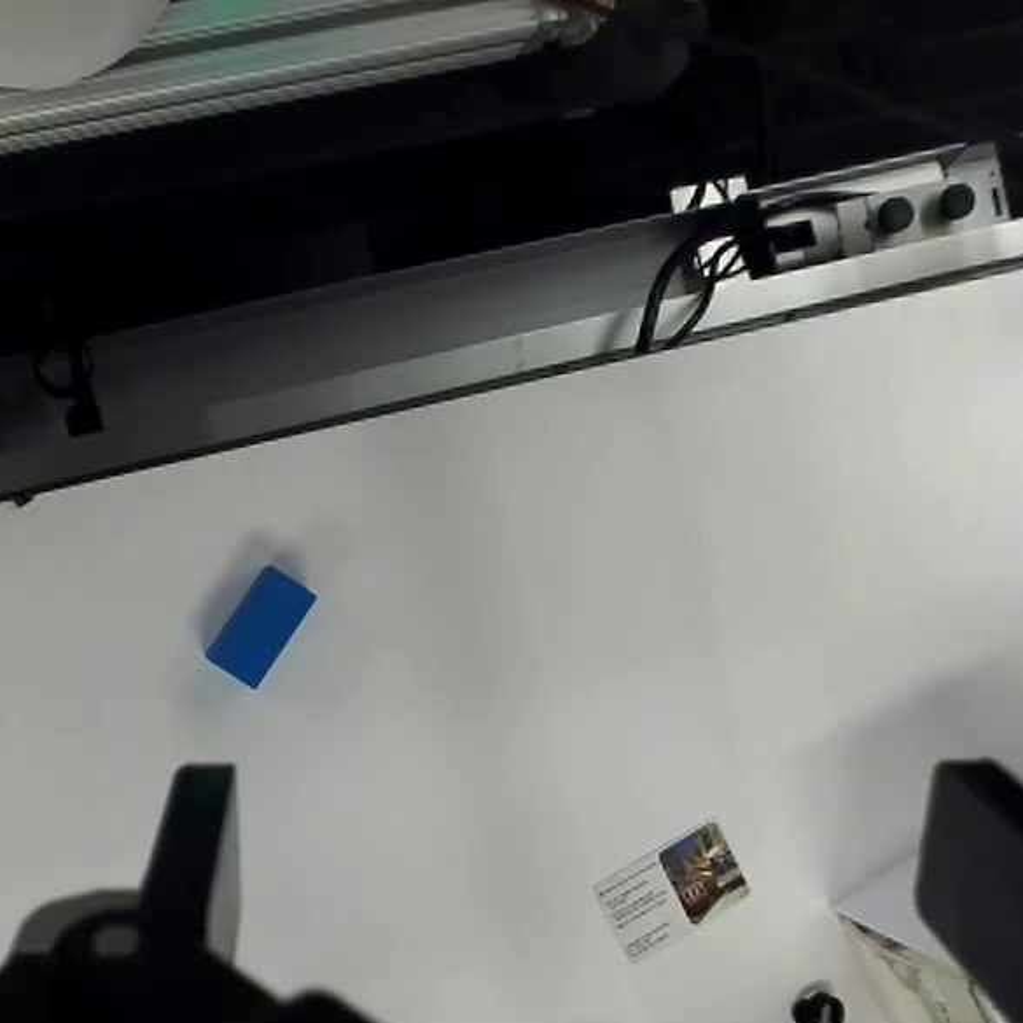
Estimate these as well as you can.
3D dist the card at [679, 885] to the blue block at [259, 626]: 0.291 m
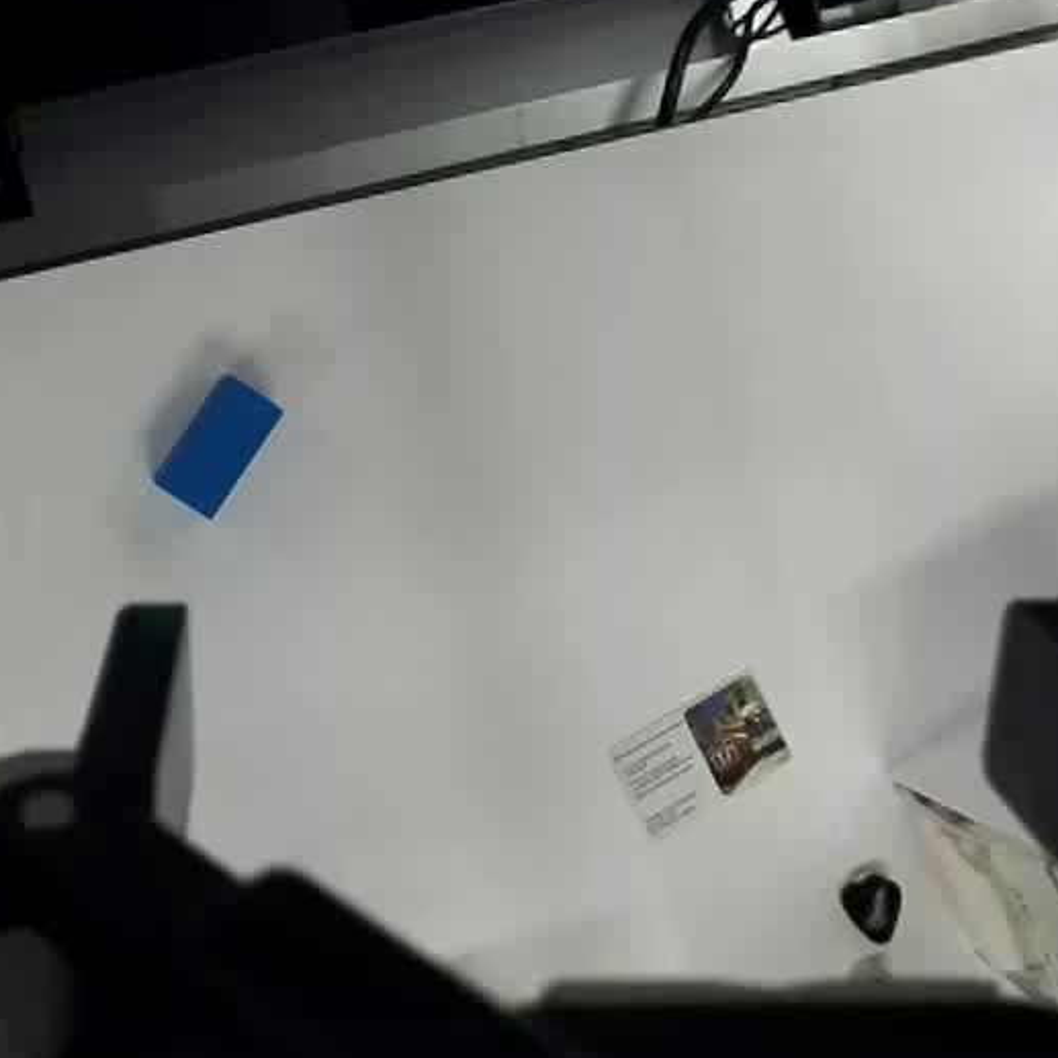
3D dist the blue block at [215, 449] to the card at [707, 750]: 0.290 m
